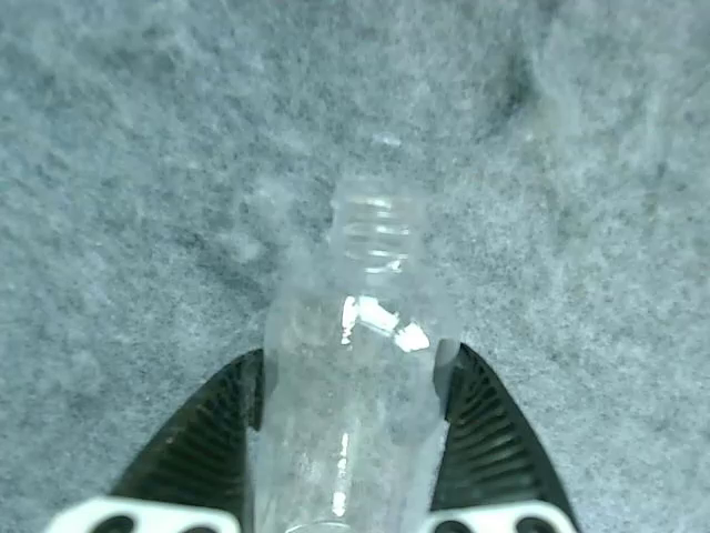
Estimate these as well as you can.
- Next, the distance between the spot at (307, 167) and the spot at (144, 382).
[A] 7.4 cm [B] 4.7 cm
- A
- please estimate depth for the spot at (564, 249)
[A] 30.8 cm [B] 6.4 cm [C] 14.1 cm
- C
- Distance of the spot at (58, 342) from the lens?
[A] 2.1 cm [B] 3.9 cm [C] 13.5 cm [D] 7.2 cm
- C
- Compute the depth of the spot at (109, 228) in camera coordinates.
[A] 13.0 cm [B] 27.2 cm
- A
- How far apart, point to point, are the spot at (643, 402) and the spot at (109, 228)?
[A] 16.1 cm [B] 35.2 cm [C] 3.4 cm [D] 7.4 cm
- A
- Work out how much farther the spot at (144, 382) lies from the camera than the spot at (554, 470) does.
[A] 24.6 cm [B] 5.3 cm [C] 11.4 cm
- B
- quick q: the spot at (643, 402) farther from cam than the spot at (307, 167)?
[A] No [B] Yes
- B
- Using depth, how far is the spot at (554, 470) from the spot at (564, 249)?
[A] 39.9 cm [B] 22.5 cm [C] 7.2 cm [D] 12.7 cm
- C
